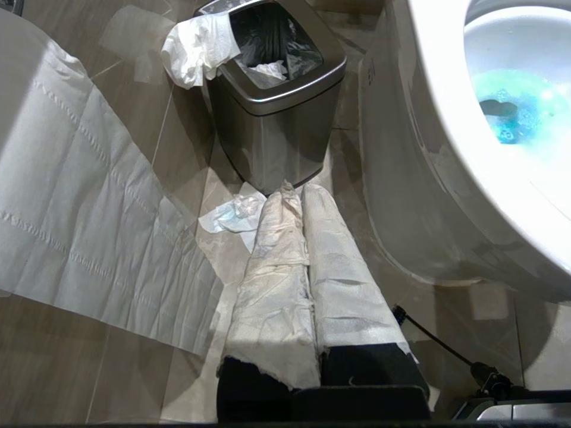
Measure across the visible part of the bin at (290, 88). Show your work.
Physical size ≈ 21.8 cm
Opposite edges: (210, 102), (340, 81)
Size in pixels = sqrt((340 - 210)^2 + (102 - 81)^2) = 132 px
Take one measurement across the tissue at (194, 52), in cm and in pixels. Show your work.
Physical size ≈ 10.6 cm
Opposite edges: (163, 62), (234, 40)
Size in pixels = sqrt((234 - 163)^2 + (62 - 40)^2) = 74 px
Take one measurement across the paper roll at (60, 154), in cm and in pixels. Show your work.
Physical size ≈ 10.5 cm
Opposite edges: (20, 295), (85, 70)
Size in pixels = sqrt((85 - 20)^2 + (295 - 70)^2) = 234 px
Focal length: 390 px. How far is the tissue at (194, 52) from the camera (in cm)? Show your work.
Distance = focal length * physical size / size in pixels = 390 * 10.6 / 74 = 55.9 cm
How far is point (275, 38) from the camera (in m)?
0.687
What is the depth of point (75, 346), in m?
0.378
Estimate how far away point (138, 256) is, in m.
0.270
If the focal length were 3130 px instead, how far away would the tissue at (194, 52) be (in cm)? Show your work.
Distance = focal length * physical size / size in pixels = 3130 * 10.6 / 74 = 448.4 cm
